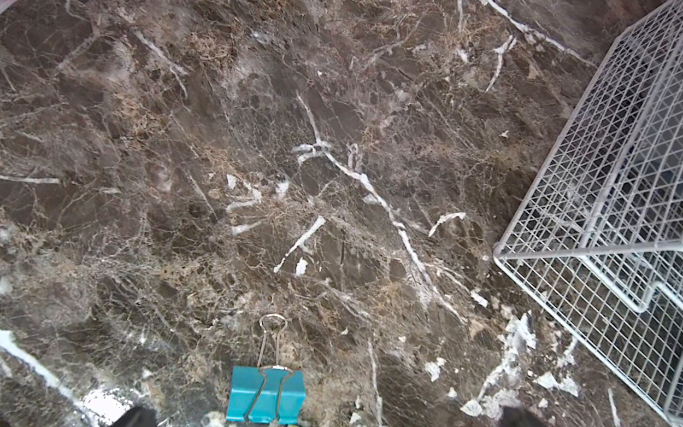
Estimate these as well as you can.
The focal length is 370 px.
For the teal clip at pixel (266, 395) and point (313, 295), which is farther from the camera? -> point (313, 295)
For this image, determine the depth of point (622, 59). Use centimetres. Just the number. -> 37.0
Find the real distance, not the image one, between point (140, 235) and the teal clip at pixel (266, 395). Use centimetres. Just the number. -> 13.7
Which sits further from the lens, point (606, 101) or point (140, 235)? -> point (606, 101)
